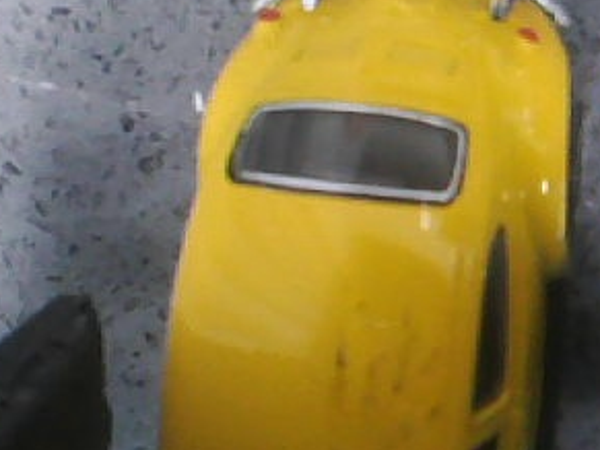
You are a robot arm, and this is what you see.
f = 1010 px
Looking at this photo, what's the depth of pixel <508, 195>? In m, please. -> Roughly 0.110 meters.
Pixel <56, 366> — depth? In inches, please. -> 3.8 inches or so.
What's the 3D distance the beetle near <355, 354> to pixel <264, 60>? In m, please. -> Roughly 0.038 meters.
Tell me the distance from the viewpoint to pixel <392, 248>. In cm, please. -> 10.4 centimeters from the camera.
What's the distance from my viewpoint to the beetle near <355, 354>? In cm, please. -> The depth is 10.4 centimeters.
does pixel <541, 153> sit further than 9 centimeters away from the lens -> Yes
